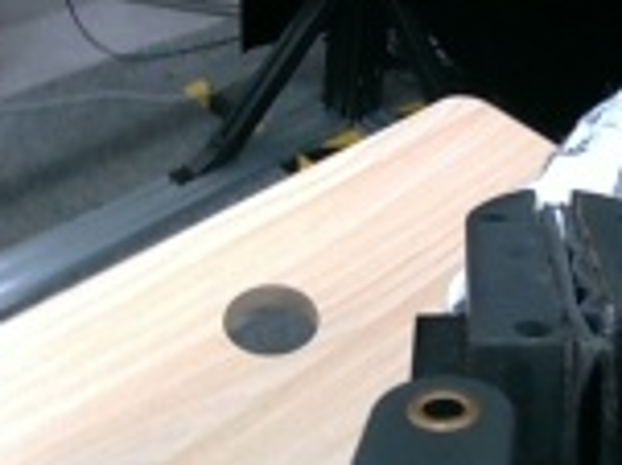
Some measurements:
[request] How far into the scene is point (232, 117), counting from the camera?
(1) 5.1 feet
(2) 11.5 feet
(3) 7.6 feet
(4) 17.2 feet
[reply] 1
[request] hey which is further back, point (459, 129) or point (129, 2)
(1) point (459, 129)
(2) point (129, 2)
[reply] 2
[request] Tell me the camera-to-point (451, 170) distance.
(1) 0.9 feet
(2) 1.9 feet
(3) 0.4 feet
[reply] 2
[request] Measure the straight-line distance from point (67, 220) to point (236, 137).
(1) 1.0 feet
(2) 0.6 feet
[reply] 1
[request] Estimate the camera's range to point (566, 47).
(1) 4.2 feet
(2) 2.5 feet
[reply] 1
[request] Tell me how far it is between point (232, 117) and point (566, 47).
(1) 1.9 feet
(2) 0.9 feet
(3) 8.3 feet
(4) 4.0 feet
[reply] 1
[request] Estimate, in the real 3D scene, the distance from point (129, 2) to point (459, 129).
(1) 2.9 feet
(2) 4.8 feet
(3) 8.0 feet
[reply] 2
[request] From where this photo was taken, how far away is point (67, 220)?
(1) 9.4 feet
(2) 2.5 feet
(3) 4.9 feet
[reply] 3
